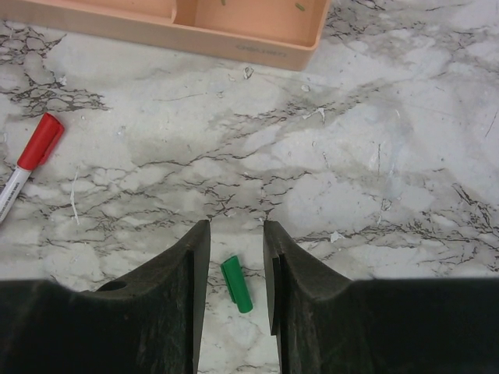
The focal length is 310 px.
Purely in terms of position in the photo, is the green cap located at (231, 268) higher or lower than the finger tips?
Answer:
lower
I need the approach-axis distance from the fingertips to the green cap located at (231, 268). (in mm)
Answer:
15
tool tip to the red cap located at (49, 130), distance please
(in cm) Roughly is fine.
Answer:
16
